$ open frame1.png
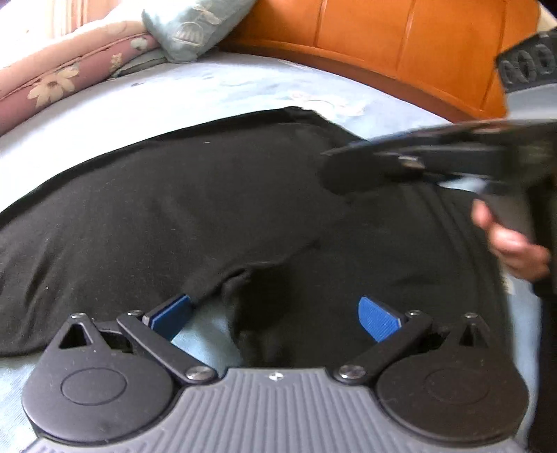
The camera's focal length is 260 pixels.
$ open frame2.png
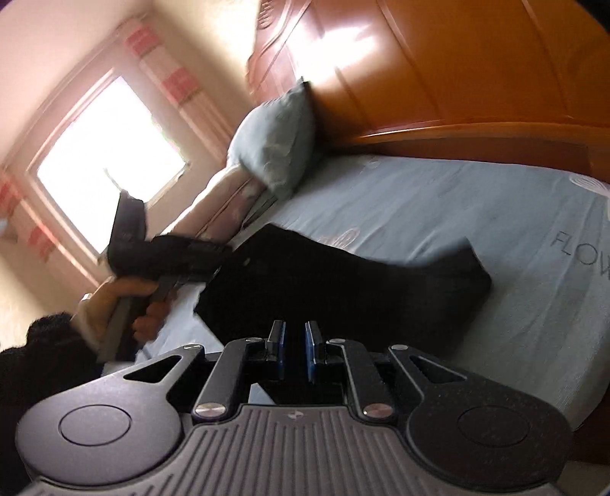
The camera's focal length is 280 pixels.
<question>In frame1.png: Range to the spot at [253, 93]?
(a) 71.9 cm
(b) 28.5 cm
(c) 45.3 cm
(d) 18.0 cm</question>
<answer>c</answer>
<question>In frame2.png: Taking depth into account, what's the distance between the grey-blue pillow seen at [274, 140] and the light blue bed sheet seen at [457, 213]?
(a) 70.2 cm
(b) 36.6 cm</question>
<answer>a</answer>
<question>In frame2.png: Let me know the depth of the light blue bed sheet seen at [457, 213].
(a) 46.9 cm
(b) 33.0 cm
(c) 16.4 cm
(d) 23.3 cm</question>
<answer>b</answer>
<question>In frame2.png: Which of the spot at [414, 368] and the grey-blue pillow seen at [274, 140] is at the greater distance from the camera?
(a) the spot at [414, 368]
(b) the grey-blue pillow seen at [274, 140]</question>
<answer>b</answer>
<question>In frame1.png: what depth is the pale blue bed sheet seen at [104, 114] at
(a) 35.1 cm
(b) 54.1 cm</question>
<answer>a</answer>
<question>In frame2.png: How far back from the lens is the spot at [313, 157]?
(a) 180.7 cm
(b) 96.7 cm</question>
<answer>b</answer>
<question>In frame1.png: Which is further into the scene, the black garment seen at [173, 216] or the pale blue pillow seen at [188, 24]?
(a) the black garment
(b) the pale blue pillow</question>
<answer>b</answer>
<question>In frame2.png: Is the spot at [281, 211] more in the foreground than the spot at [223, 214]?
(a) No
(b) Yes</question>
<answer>b</answer>
